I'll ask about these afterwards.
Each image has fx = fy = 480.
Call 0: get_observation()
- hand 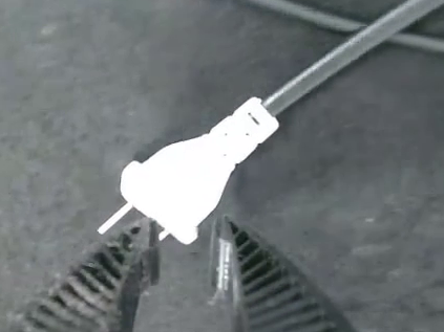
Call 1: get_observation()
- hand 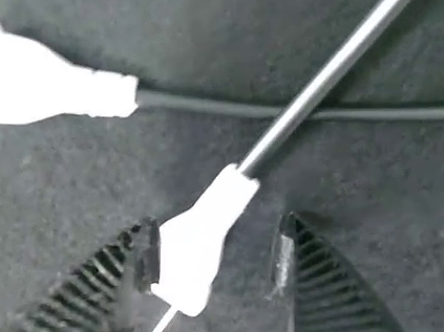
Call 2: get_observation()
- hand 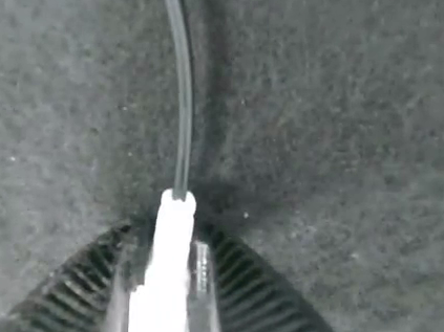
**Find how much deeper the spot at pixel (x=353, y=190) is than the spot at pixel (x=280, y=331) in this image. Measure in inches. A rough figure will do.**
1

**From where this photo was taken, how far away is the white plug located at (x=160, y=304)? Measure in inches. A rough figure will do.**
5

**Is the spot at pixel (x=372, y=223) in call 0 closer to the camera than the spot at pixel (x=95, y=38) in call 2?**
no

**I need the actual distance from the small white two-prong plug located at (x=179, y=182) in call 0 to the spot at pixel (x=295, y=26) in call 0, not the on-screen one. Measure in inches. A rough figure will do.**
2

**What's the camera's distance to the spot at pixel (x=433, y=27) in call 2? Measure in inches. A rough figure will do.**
4

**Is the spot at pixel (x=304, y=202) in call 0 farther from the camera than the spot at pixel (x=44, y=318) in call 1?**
yes

